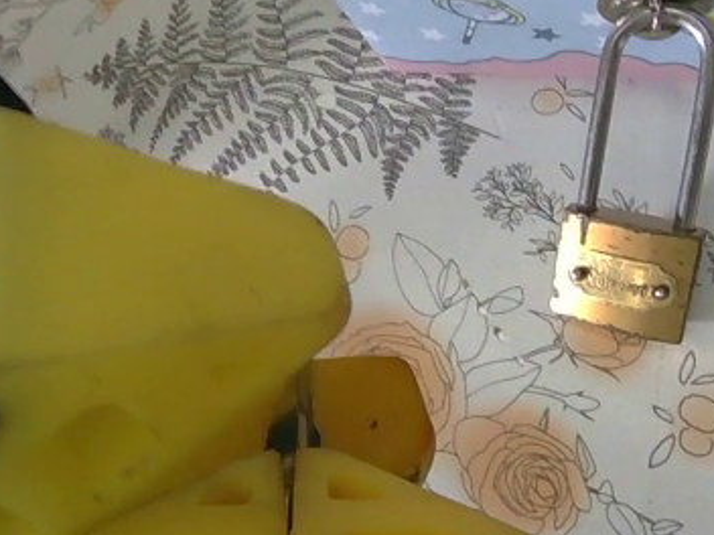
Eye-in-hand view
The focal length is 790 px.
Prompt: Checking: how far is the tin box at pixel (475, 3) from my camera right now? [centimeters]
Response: Around 19.0 cm.

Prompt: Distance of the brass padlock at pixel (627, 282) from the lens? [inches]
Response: Somewhere near 7.3 in.

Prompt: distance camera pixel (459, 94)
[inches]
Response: 9.1 in from the camera.

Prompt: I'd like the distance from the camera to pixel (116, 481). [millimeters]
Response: 73 mm, roughly.

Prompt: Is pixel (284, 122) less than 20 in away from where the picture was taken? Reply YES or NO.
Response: YES.

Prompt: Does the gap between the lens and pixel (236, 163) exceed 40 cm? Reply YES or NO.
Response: NO.

